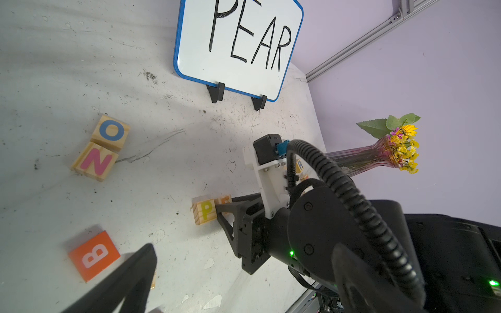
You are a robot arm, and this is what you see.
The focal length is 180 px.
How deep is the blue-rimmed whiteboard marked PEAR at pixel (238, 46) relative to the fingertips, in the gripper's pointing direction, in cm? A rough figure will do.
Approximately 33 cm.
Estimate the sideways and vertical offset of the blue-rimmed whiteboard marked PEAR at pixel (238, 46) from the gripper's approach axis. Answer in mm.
Go 16 mm left and 110 mm up.
